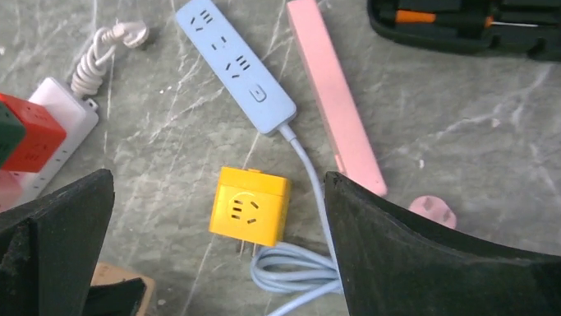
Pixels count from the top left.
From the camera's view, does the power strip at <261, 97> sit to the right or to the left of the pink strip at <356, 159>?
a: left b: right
a
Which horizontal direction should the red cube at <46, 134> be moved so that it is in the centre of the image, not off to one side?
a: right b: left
a
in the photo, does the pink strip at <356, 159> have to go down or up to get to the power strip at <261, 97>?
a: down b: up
b
